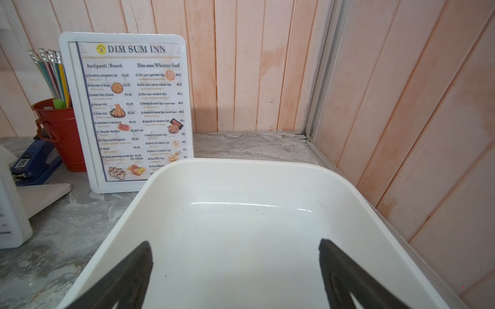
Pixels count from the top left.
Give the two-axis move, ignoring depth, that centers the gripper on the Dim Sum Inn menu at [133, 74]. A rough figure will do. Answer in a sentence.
Relative to where the gripper currently aims, the Dim Sum Inn menu at [133, 74] lies 16 centimeters left and 7 centimeters up.
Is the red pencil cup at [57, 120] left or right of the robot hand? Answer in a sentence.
Relative to the gripper, the red pencil cup at [57, 120] is on the left.
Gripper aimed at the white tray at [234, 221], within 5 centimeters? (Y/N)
N
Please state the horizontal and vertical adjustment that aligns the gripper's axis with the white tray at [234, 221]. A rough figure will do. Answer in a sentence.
Aligning the claw with the white tray at [234, 221] in the gripper's own frame takes 1 centimeter left and 10 centimeters down.
